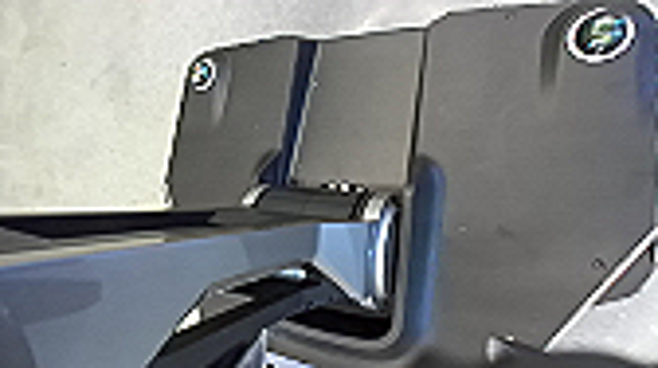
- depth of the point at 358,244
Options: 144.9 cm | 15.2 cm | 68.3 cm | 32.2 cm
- 32.2 cm
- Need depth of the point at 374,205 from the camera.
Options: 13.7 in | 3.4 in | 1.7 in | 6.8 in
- 13.7 in
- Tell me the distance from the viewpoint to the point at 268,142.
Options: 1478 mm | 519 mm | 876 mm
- 519 mm
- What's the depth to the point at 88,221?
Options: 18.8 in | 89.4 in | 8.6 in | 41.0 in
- 8.6 in
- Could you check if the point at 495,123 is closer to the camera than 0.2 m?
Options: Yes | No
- No
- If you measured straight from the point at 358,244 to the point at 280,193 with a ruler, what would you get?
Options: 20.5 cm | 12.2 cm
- 12.2 cm
